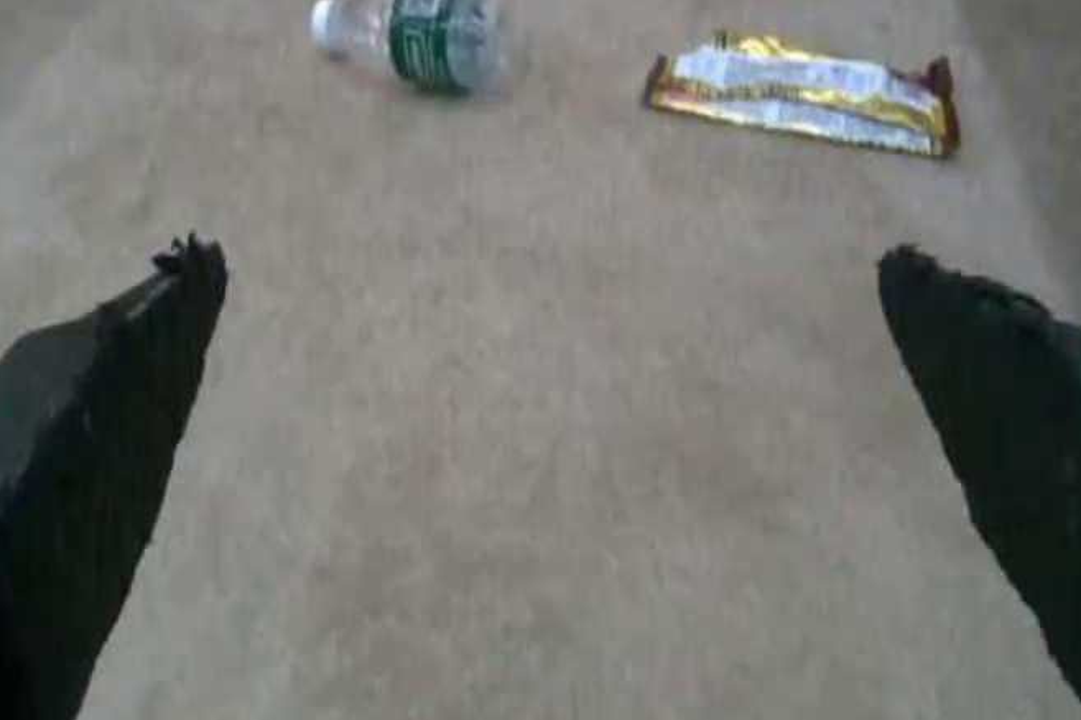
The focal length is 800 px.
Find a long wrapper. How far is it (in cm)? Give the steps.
Position in the image: (752, 81)
Opposite edges: (652, 70), (954, 110)
Size in the image = sqrt((954 - 652)^2 + (110 - 70)^2) = 305 px
True size: about 20.0 cm
Depth = focal length * true size / size in the image = 800 * 20.0 / 305 = 52.5 cm
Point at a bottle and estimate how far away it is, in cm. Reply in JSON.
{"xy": [430, 32], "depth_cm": 58.0}
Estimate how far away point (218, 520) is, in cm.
41.7
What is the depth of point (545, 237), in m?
0.51
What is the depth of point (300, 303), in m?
0.51
